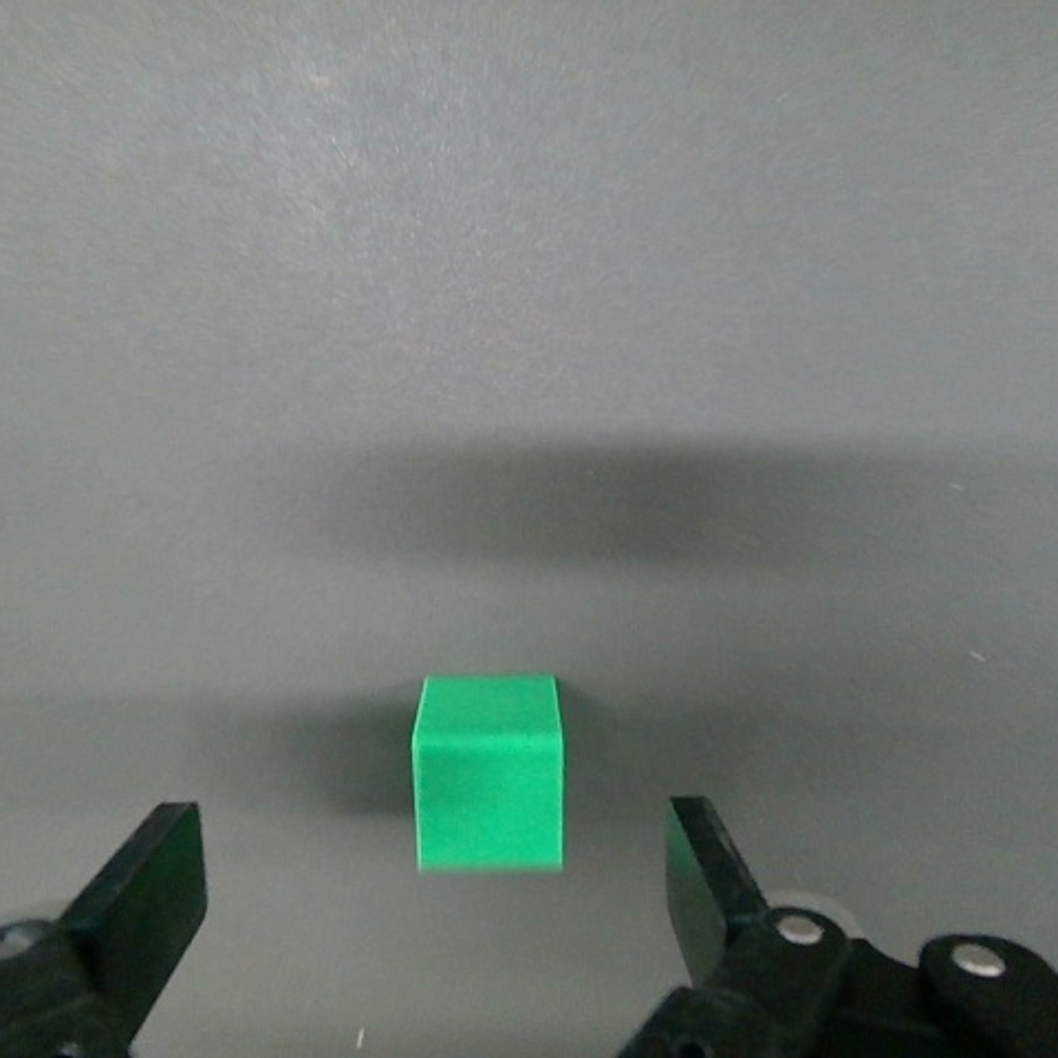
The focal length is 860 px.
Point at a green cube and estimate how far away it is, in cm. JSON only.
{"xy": [488, 739], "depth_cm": 19.2}
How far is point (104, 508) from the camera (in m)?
0.214
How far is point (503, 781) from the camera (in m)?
0.193
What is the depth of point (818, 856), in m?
0.236
